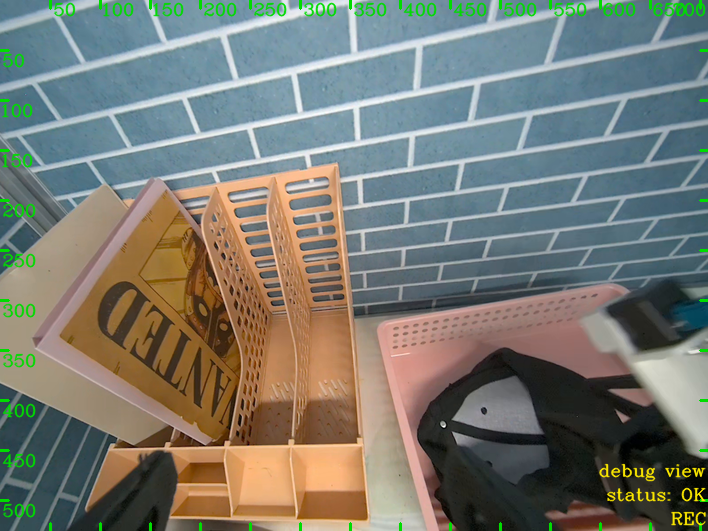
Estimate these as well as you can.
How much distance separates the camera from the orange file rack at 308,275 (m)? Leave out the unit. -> 0.513
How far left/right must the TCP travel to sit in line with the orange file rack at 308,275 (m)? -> left: 0.002
